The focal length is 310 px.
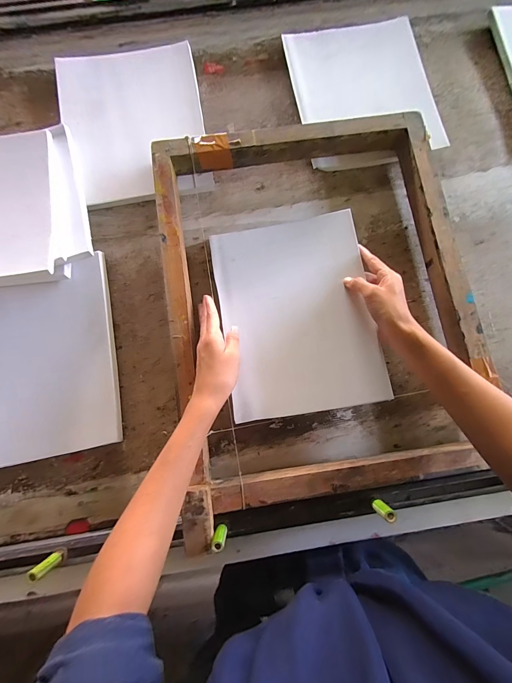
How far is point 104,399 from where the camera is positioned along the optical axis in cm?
40.6

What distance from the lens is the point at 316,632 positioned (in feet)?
0.708

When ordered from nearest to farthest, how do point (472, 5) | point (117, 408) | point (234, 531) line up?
point (234, 531) → point (117, 408) → point (472, 5)

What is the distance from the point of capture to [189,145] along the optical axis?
44.3 cm

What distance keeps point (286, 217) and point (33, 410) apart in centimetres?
44.8

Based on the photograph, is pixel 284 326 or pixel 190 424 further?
pixel 284 326

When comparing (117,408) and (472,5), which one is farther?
(472,5)

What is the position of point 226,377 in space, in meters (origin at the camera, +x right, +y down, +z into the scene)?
(-0.034, 0.042, 0.355)

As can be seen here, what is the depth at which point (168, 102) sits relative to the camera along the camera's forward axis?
51.0 cm

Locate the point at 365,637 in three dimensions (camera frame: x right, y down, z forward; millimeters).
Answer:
(70, 188, 195)

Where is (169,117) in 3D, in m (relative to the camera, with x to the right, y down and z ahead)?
(-0.142, -0.370, 0.507)

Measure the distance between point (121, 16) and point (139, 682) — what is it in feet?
2.947

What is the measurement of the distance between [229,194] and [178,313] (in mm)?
219

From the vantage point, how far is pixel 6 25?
531 mm

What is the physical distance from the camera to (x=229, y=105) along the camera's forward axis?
52.2cm

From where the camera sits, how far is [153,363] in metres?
0.436

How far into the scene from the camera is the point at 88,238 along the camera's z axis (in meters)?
0.435

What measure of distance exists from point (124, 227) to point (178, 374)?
0.257 m

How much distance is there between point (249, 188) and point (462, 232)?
335 mm

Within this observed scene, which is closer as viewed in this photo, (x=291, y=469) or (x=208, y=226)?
(x=291, y=469)

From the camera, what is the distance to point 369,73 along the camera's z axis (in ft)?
1.686

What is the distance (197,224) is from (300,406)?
1.027ft

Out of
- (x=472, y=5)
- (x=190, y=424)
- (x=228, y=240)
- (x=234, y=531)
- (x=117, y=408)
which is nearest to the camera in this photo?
(x=190, y=424)
